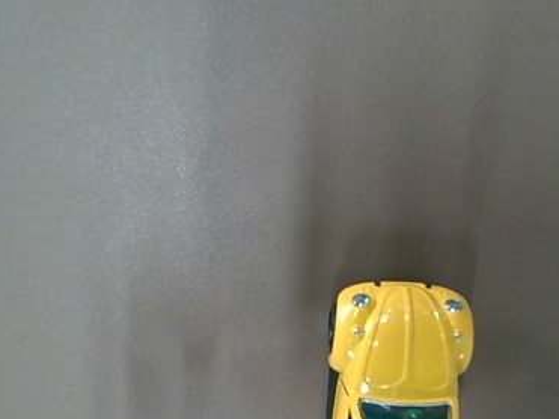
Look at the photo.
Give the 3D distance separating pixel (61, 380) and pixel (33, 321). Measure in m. 0.024 m
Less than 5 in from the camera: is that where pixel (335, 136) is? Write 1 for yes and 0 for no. 0
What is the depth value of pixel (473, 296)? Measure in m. 0.205 m
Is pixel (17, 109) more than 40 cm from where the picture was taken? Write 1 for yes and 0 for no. 0
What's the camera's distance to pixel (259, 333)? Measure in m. 0.208 m
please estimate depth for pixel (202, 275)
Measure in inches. 8.1 in
